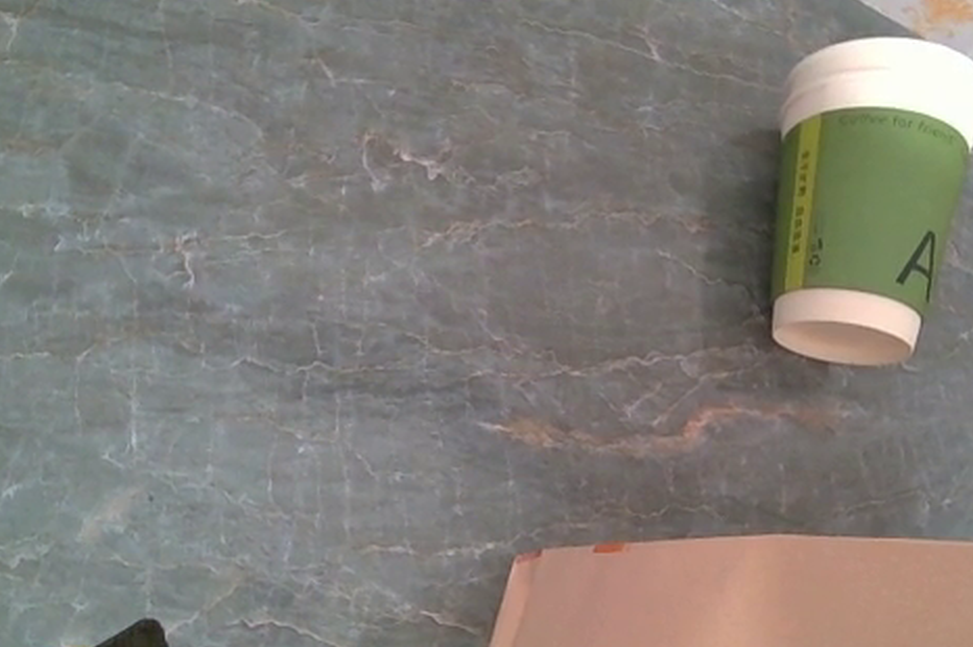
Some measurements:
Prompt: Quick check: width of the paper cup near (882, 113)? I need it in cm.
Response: Somewhere near 7 centimetres.

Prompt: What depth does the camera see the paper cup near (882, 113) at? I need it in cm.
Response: About 35 centimetres from the camera.

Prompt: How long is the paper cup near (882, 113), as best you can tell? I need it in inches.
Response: Around 6 inches long.

